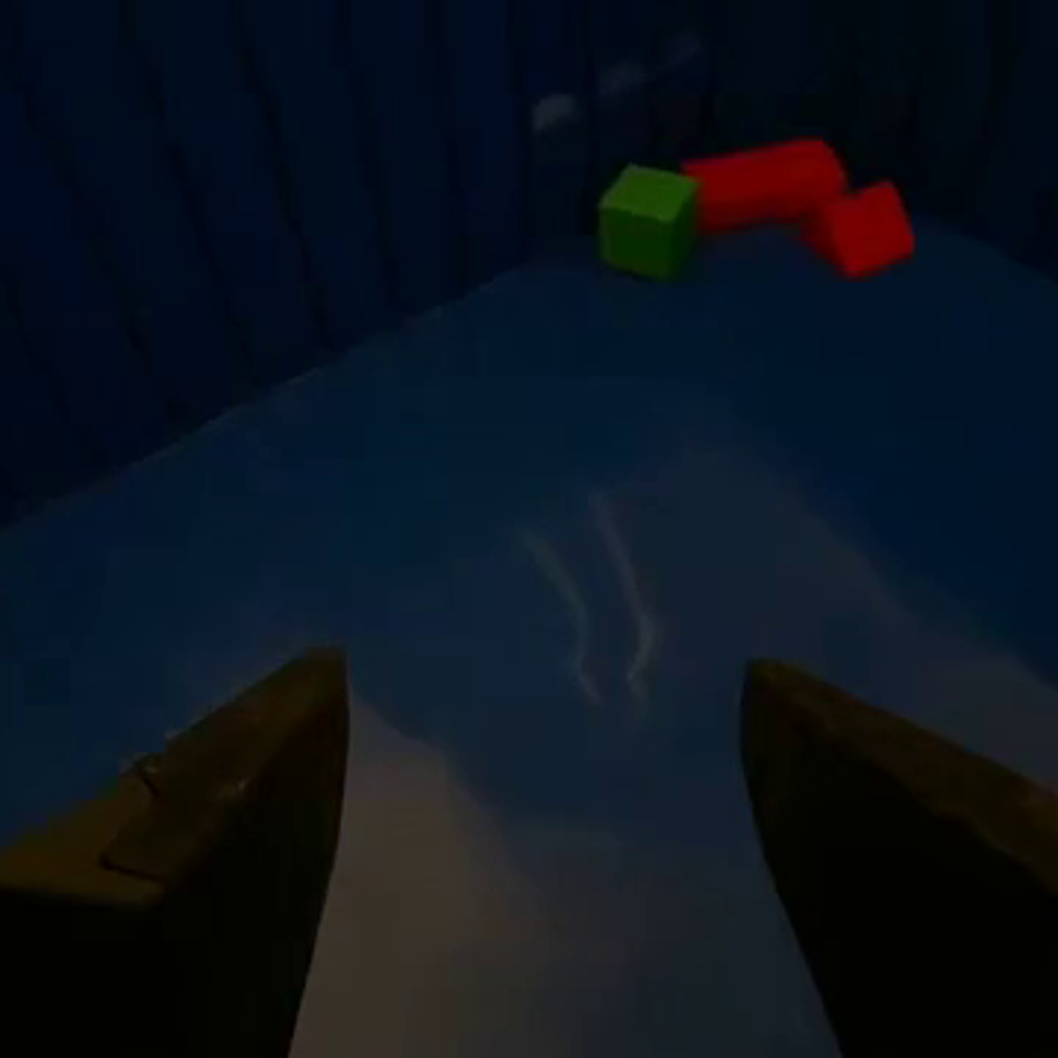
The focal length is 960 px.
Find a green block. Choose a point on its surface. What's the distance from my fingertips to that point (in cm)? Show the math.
Where the fingertips would meet: pixel (541, 697), depth ≈ 10.9 cm
Green block: pixel (645, 210), depth ≈ 36.5 cm
Ahead = object depth − fingertip depth = 36.5 − 10.9 = 25.6 cm
Right of the fingertips ≈ 6.5 cm
Down from the fingertips ≈ -14.3 cm
Straight-line distance = √(ahead² + right² + down²) = √(25.6² + 6.5² + (-14.3)²) = 30.0 cm
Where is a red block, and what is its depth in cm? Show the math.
Pixel: (762, 186)
Edges: (759, 147), (773, 219)
Size in the image = √((773 − 759)² + (219 − 147)²) = 73 px
Physical size ≈ 3.1 cm
Depth = focal length × physical size ÷ size in the image = 960 × 3.1 ÷ 73 = 40.8 cm
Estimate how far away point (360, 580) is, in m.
0.305
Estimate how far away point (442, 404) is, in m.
0.351
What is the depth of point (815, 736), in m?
0.086
